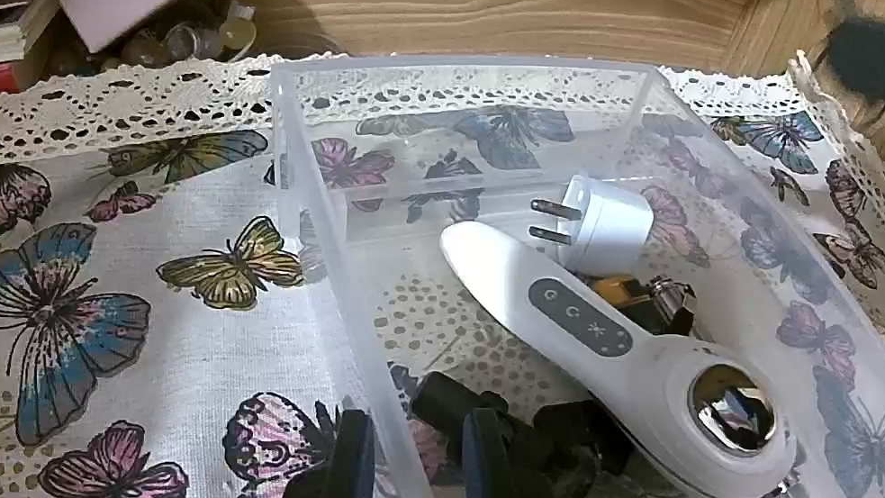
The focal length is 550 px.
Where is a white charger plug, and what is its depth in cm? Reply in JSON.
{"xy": [604, 224], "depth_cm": 20.6}
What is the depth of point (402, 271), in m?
0.217
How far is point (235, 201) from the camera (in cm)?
22.4
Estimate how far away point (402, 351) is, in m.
0.193
